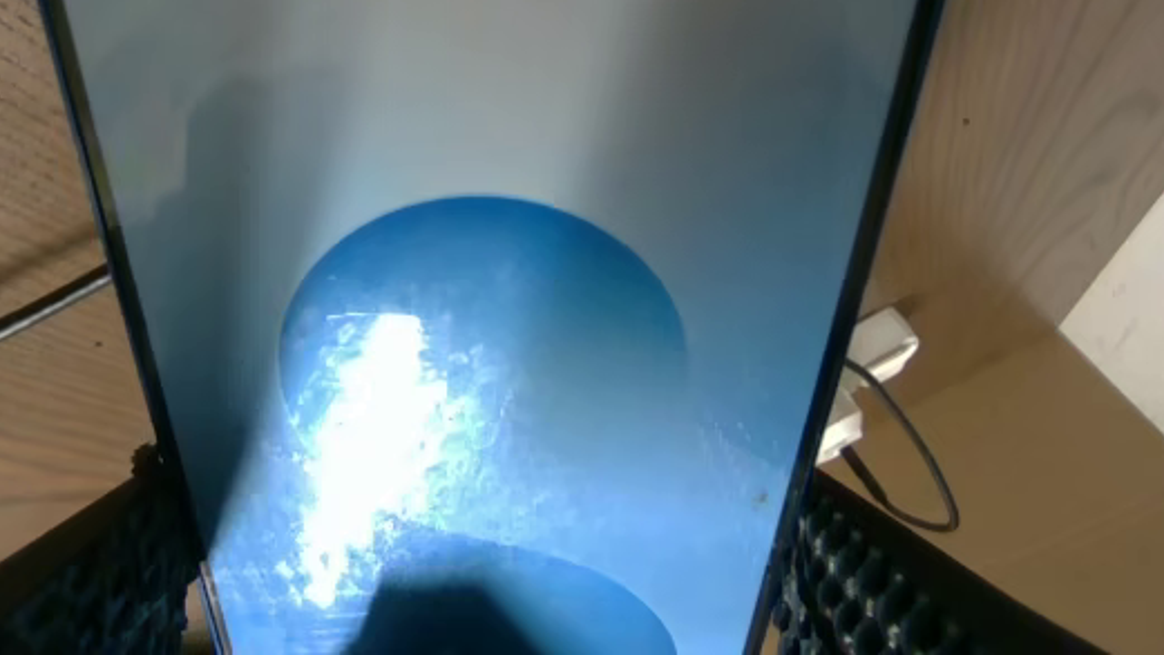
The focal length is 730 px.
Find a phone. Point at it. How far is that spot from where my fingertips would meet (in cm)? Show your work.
Where the fingertips would meet: at (480, 510), depth ~ 9.5 cm
Phone: at (494, 106), depth ~ 6.5 cm
Ahead = object depth - fingertip depth = 6.5 - 9.5 = -3.0 cm
Right of the fingertips ~ 0.2 cm
Down from the fingertips ~ -4.7 cm
Straight-line distance = sqrt(ahead**2 + right**2 + down**2) = sqrt((-3.0)**2 + 0.2**2 + (-4.7)**2) = 5.6 cm
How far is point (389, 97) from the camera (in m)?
0.06
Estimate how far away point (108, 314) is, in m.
0.20
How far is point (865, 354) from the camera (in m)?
0.47
